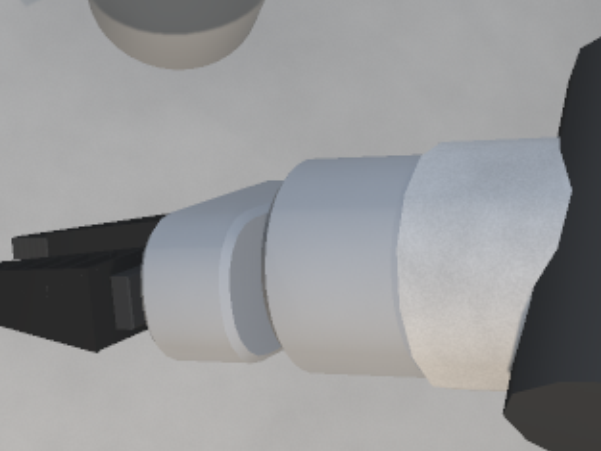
**Tell me the distance from the camera to the point at 511,450. Write numbers in words.**
Sixty-three centimetres

**Give the depth of the point at 139,235 relative to the camera. Write numbers in words.**
Fifty-one centimetres

**camera to the point at 429,123 distance pls
Write numbers in words.**
Sixty-seven centimetres

**From where this photo was taken, how far away is the point at 154,298? Write numbers in words.**
Forty-two centimetres

